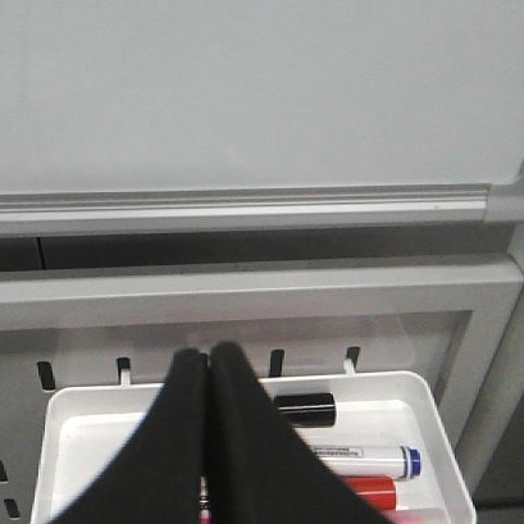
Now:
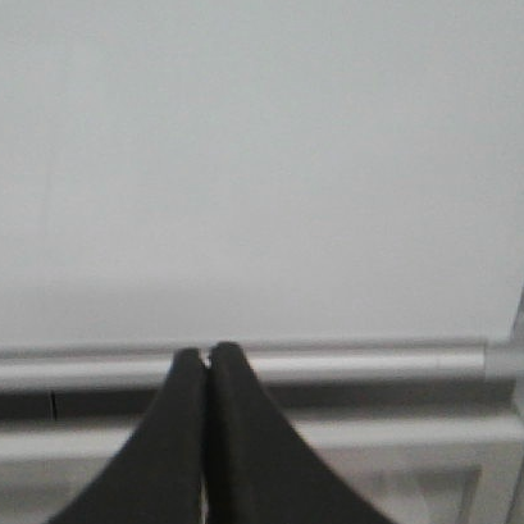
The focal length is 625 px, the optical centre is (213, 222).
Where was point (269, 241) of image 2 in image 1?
[262, 75]
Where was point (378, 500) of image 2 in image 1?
[364, 345]
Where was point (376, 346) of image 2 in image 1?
[372, 192]
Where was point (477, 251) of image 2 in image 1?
[489, 87]
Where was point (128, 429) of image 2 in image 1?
[117, 277]
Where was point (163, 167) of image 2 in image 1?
out of view
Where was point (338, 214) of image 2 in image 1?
[340, 43]
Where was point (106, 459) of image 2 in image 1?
[96, 305]
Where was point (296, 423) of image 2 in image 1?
[287, 271]
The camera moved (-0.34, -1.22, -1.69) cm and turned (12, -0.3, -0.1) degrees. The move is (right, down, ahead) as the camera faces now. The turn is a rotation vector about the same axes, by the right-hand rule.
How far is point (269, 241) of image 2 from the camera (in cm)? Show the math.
Same point in image 1: (262, 75)
Lens distortion: small
Without the rotation = (262, 75) rotated by (-12, 0.3, 0.1) degrees = (264, 209)
Shift in y = 209 - 241 = -32 px
Pixels from centre = 209 - 222 = -13 px
Depth = (focal length * move down - pixels from centre * move ahead) / shift = (625 * (-1.22) - (-13) * (-1.69)) / (-32) = (-762.5 - 21.97) / (-32) = -784.47 / (-32) = 24.5 cm
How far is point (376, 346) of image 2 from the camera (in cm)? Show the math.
Same point in image 1: (372, 192)
Lens distortion: small
Without the rotation = (372, 192) rotated by (-12, 0.3, 0.1) degrees = (377, 324)
Shift in y = 324 - 346 = -22 px
Pixels from centre = 324 - 222 = 102 px
Depth = (focal length * move down - pixels from centre * move ahead) / shift = (625 * (-1.22) - 102 * (-1.69)) / (-22) = (-762.5 - (-172.38)) / (-22) = -590.12 / (-22) = 26.8 cm
